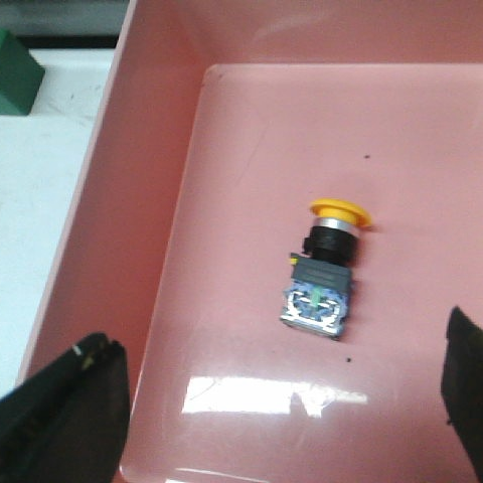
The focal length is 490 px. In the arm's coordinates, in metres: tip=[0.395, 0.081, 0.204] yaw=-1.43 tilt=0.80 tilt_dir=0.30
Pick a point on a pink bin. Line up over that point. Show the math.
Pink bin: at (430, 113)
Where the gripper would land: (336, 419)
Gap right in the picture ≈ 0.078 m
Gap up in the picture ≈ 0.195 m
Picture right, in the arm's axes = (cos(yaw), sin(yaw)) = (cos(-1.43), sin(-1.43)) = (0.140, -0.990)
Picture up, in the arm's axes = (-sin(yaw), cos(yaw)) = (0.990, 0.140)
Move = gap right × picture right + gap up × picture up = 0.078 × (0.140, -0.990) + 0.195 × (0.990, 0.140) = (0.204, -0.050) m
Target = tip + move = (0.395, 0.081) + (0.204, -0.050) = (0.599, 0.031) m
Length of the move = √(0.204² + (-0.050)²) = 0.210 m
Lined up to begin with (within 0.02 m)? 0.210 ≥ 0.02, so no
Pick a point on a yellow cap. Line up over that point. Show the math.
Yellow cap: at (342, 210)
Where the gripper would land: (336, 419)
Gap right in the picture ≈ 0.014 m
Gap up in the picture ≈ 0.111 m
Picture right, in the arm's axes = (cos(yaw), sin(yaw)) = (cos(-1.43), sin(-1.43)) = (0.140, -0.990)
Picture up, in the arm's axes = (-sin(yaw), cos(yaw)) = (0.990, 0.140)
Move = gap right × picture right + gap up × picture up = 0.014 × (0.140, -0.990) + 0.111 × (0.990, 0.140) = (0.112, 0.002) m
Target = tip + move = (0.395, 0.081) + (0.112, 0.002) = (0.507, 0.083) m
Length of the move = √(0.112² + 0.002²) = 0.112 m
Lined up to begin with (within 0.02 m)? 0.112 ≥ 0.02, so no
